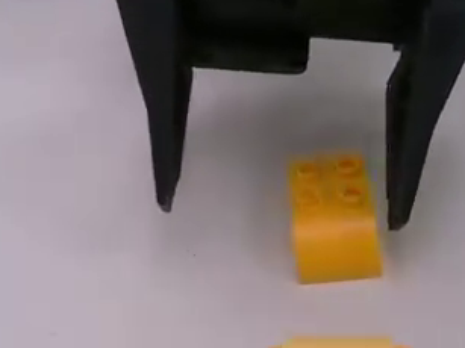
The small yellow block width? The span of the small yellow block from edge to edge is 3.1 centimeters.
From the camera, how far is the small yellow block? Seen from the camera, the small yellow block lies at a depth of 22.0 centimeters.
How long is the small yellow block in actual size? Based on the photo, the length of the small yellow block is estimated at 5.3 centimeters.
